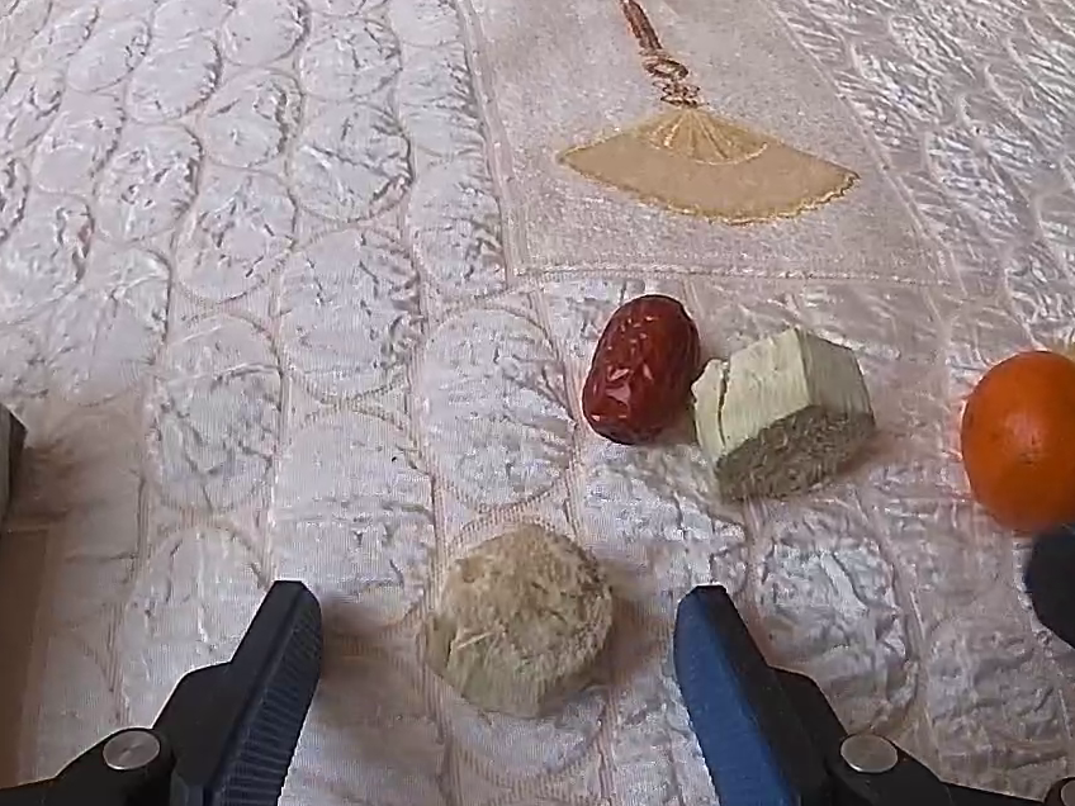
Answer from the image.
Query: From the camera's view, is it untrue that the pale cut chunk @ (781, 415) is not to the right of the round beige chunk @ (521, 635)?
Result: yes
Query: If this photo were cropped to just its right half, would most of the pale cut chunk @ (781, 415) survive the crop?
Result: yes
